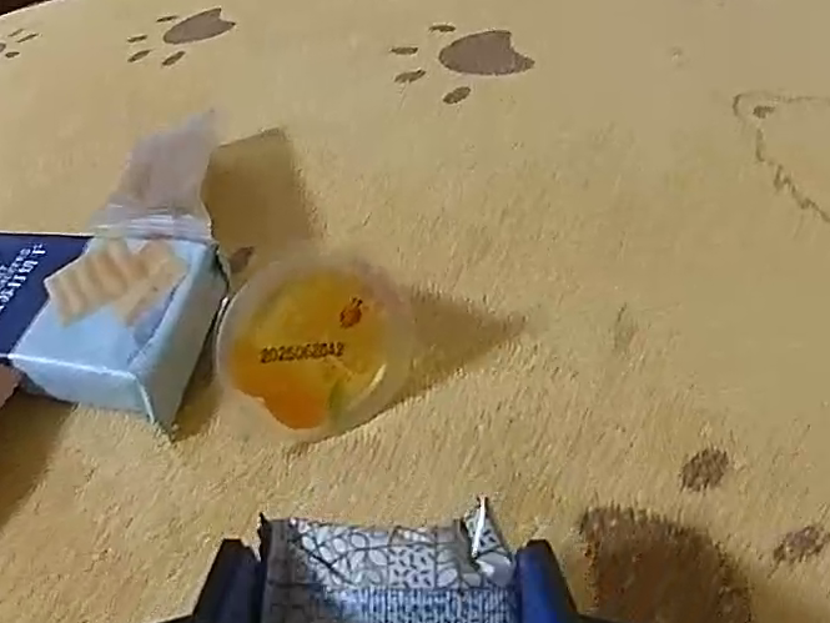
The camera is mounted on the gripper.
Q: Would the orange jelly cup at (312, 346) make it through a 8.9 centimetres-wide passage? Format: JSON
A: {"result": true}
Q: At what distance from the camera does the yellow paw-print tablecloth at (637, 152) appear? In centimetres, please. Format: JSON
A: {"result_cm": 23.7}
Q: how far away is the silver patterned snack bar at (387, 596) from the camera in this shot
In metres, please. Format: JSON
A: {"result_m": 0.118}
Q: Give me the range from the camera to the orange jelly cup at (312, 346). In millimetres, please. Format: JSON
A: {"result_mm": 171}
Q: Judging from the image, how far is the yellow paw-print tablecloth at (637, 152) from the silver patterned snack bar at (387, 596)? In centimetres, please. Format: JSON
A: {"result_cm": 18.2}
